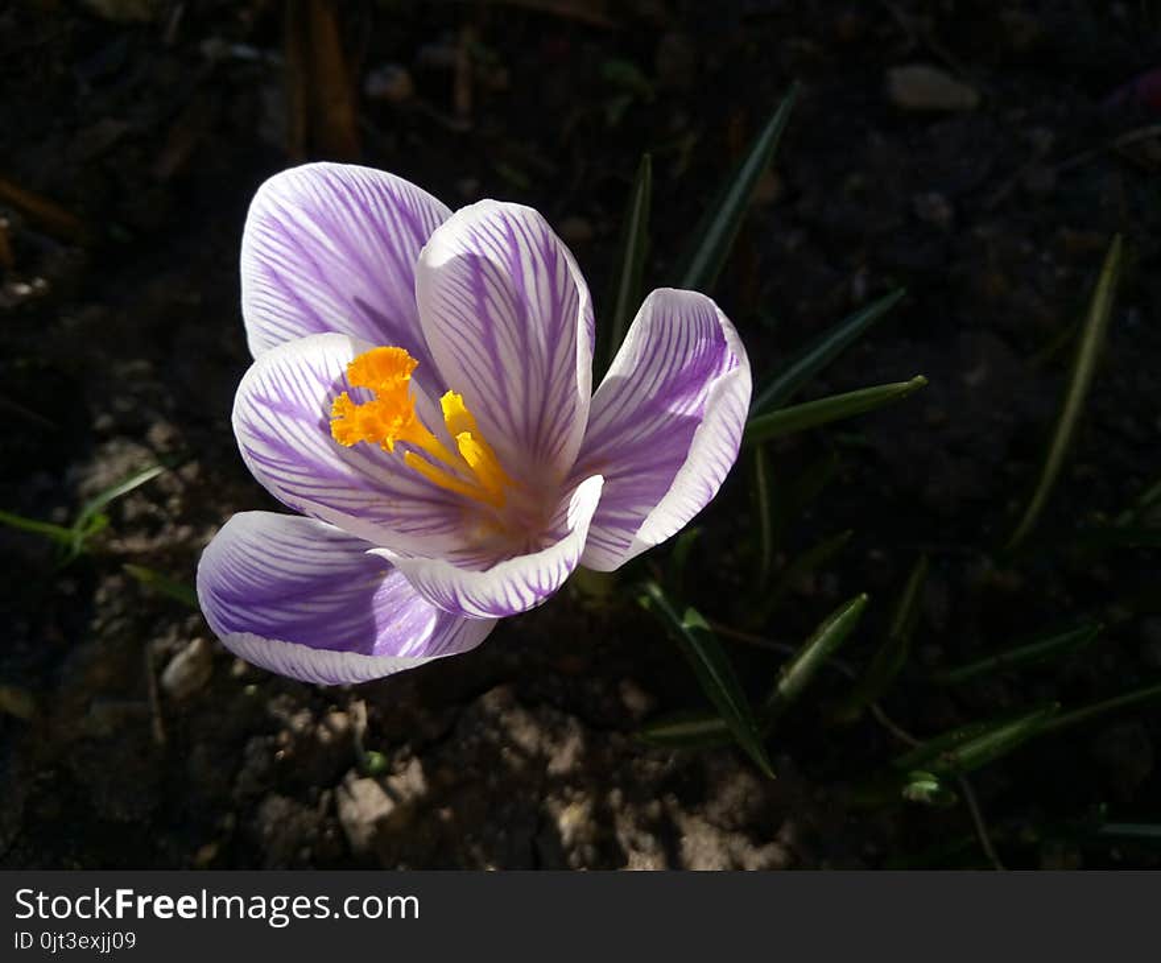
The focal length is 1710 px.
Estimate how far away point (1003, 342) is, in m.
0.259
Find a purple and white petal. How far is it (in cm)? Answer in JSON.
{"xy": [319, 604], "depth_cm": 18.9}
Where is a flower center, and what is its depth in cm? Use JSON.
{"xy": [412, 430], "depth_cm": 19.0}
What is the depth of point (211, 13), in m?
0.276
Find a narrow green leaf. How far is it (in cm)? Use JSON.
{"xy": [1074, 391], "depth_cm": 22.0}
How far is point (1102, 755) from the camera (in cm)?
22.7
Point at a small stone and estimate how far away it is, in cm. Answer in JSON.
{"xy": [929, 90], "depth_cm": 27.9}
